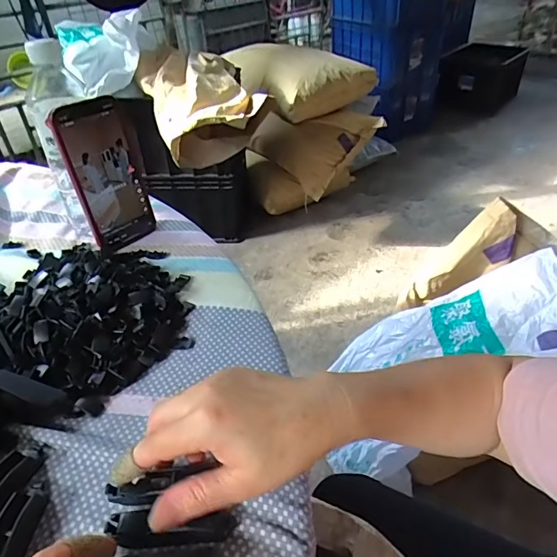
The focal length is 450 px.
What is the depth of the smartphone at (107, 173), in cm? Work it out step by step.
Edges: (80, 101), (138, 240)
Physical size across the view: about 16.7 cm
Size in the image = sqrt((138 - 80)^2 + (240 - 101)^2) = 151 px
Distance from the camera = focal length * physical size / size in the image = 450 * 16.7 / 151 = 49.8 cm
